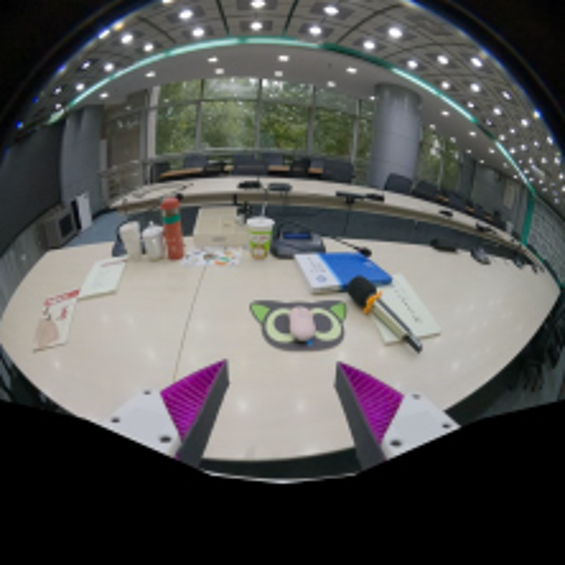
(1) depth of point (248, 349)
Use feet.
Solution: 1.5 feet.
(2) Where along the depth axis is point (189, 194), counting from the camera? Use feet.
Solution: 5.5 feet.
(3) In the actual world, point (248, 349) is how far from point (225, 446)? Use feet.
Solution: 0.7 feet.
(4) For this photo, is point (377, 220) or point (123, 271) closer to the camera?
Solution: Point (123, 271).
